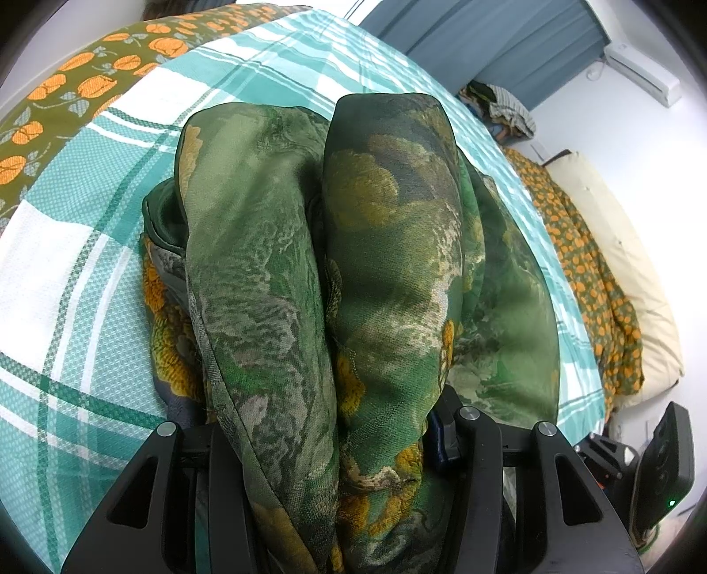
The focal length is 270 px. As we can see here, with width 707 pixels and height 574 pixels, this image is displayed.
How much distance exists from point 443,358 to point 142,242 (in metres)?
0.15

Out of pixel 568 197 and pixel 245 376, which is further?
pixel 568 197

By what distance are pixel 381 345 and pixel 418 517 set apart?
57 millimetres

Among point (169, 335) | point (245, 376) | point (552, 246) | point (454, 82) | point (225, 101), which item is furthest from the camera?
point (454, 82)

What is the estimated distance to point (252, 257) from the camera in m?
0.07

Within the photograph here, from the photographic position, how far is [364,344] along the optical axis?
0.231 ft

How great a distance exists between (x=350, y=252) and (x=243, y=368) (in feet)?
0.14

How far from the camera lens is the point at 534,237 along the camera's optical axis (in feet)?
2.40

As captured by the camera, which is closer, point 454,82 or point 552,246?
point 552,246

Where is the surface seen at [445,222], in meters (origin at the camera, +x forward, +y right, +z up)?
(0.074, 0.028, 0.021)

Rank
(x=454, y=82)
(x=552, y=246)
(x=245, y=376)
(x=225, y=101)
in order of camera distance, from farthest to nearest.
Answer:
(x=454, y=82), (x=552, y=246), (x=225, y=101), (x=245, y=376)

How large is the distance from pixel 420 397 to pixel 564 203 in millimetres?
1772

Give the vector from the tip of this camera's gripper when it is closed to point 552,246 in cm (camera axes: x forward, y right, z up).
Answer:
(79.7, 87.8, 24.4)

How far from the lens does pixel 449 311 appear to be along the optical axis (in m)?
0.07

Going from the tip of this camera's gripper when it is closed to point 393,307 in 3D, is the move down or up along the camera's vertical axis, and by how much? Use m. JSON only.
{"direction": "up", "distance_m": 0.032}

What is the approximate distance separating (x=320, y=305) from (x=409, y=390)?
0.03 meters

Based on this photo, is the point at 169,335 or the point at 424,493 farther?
the point at 169,335

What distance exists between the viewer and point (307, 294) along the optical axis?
0.07 metres

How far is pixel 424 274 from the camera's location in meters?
0.07

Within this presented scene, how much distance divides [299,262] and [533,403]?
0.442 feet

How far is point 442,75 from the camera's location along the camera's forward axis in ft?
5.46

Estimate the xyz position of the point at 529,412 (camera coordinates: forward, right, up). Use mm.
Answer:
(112, 95, -62)

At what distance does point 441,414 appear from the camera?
0.08m

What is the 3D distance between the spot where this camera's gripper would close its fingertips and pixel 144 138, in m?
0.21

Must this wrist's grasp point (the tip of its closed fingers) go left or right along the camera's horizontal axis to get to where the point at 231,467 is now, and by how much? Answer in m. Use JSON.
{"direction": "left", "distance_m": 0.030}

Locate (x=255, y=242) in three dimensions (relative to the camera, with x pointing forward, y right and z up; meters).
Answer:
(0.069, -0.024, 0.014)

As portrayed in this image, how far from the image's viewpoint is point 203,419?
0.09 meters
